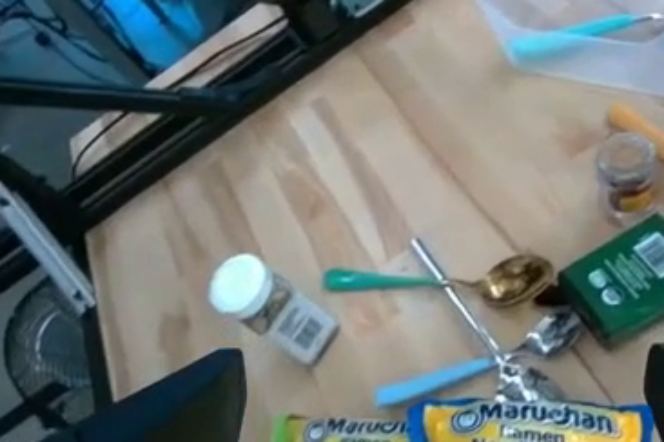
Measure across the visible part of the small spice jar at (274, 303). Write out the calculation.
Real span ≈ 3.9 cm
Edge pixels: (254, 330), (289, 286)
Apparent span = √((289 - 254)² + (330 - 286)²) = 56 px
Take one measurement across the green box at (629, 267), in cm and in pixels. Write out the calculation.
Real span ≈ 6.0 cm
Edge pixels: (613, 240), (660, 318)
Apparent span = √((660 - 613)² + (318 - 240)²) = 91 px
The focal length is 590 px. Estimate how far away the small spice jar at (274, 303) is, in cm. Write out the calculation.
Distance = focal length × real span / apparent span = 590 × 3.9 / 56 = 41.1 cm
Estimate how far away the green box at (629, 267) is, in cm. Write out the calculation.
Distance = focal length × real span / apparent span = 590 × 6.0 / 91 = 38.9 cm
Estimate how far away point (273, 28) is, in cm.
70.8
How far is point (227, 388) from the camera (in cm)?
9.8
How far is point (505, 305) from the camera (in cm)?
42.5
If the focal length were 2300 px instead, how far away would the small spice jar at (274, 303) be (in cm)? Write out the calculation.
Distance = focal length × real span / apparent span = 2300 × 3.9 / 56 = 160.2 cm
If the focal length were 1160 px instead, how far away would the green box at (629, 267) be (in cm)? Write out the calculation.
Distance = focal length × real span / apparent span = 1160 × 6.0 / 91 = 76.5 cm
